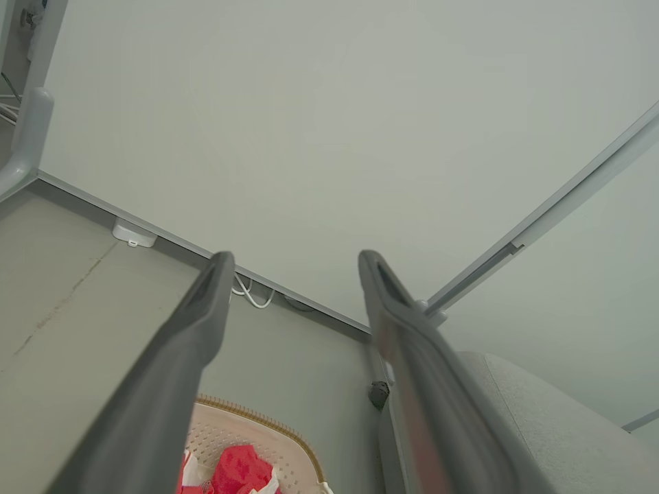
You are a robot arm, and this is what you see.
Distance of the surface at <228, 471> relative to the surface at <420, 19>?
It comes to 29 inches.
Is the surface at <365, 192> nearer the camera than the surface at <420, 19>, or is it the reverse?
That's the surface at <420, 19>.
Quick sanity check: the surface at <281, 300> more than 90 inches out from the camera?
no
